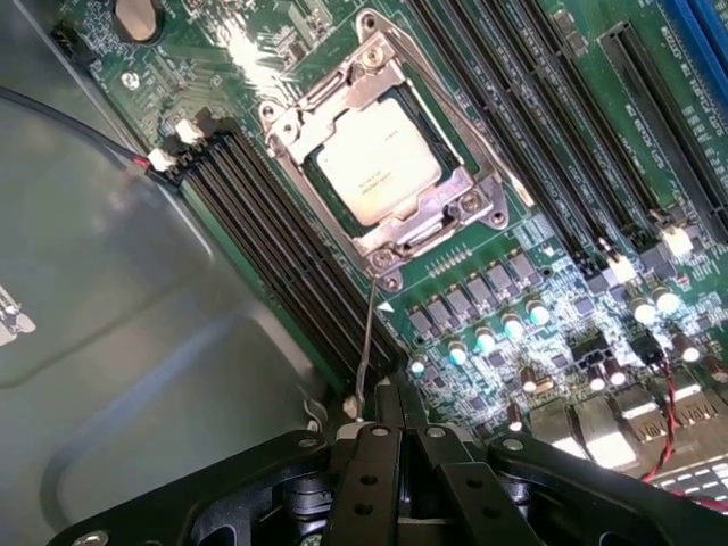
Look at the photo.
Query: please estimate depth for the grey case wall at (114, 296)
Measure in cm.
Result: 16.7 centimeters
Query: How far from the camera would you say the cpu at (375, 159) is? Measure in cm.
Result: 18.9 centimeters
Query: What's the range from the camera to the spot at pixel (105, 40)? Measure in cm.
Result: 20.7 centimeters
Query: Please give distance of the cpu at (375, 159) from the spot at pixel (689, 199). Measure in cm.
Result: 12.5 centimeters
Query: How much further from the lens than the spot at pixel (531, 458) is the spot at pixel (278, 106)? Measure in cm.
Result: 10.0 centimeters
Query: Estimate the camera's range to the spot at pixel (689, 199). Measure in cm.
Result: 17.3 centimeters
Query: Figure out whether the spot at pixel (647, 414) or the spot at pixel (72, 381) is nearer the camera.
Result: the spot at pixel (72, 381)
